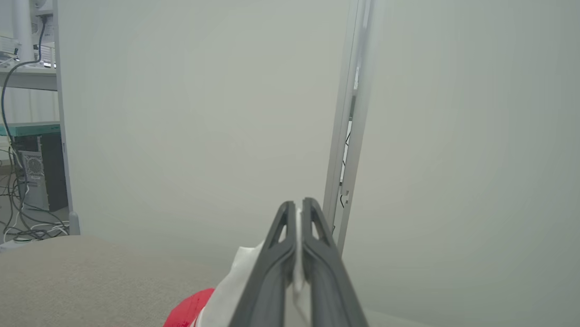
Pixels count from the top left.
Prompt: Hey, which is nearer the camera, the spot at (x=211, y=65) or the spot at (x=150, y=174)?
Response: the spot at (x=211, y=65)

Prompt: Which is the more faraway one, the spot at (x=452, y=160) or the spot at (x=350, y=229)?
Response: the spot at (x=350, y=229)

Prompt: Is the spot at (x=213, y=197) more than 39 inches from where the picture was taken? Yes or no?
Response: no

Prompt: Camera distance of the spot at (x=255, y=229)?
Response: 29.7 inches

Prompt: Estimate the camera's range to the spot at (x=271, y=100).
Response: 27.5 inches

